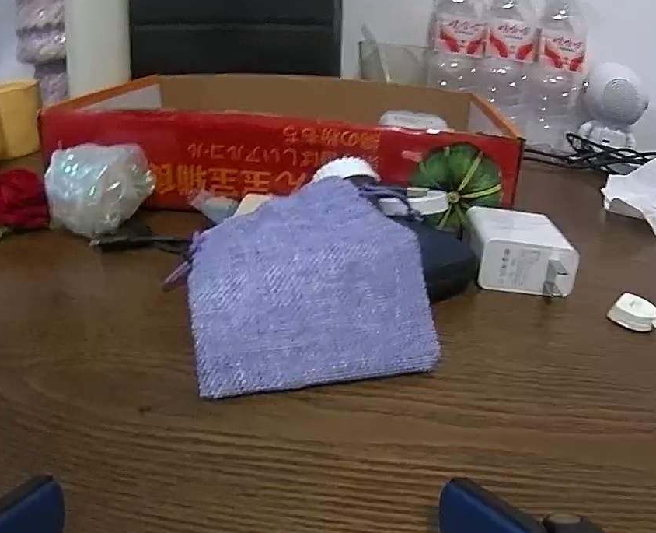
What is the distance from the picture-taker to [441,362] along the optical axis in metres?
0.245

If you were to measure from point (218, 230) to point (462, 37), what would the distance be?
18.71 inches

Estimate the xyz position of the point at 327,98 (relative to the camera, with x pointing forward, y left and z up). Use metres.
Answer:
(0.567, -0.002, 0.169)

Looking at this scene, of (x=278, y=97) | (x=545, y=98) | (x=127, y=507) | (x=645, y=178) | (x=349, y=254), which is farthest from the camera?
(x=545, y=98)

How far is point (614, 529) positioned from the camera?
16.2 cm

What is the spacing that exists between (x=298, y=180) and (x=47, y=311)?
0.176 metres

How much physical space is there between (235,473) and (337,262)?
0.098 metres

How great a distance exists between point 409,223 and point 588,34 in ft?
1.755

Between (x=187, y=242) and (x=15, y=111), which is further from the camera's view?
(x=15, y=111)

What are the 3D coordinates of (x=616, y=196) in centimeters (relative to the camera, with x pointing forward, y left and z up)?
(47.1, -25.8, 6.9)

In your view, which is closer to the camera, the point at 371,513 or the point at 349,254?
the point at 371,513

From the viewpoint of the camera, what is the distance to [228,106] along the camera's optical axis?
579mm

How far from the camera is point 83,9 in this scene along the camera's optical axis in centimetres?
48.3

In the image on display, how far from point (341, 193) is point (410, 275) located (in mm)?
78

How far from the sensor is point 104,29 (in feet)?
1.635

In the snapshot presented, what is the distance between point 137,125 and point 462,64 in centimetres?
43.1

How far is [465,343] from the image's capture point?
0.260m

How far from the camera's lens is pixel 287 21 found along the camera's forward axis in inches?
23.10

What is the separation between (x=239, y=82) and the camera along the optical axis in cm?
56.9

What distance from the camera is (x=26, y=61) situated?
619 millimetres

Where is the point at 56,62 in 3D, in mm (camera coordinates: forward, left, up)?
(625, 321, 261)

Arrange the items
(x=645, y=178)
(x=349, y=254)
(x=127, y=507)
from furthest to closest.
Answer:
(x=645, y=178), (x=349, y=254), (x=127, y=507)

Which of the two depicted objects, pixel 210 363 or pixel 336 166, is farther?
pixel 336 166
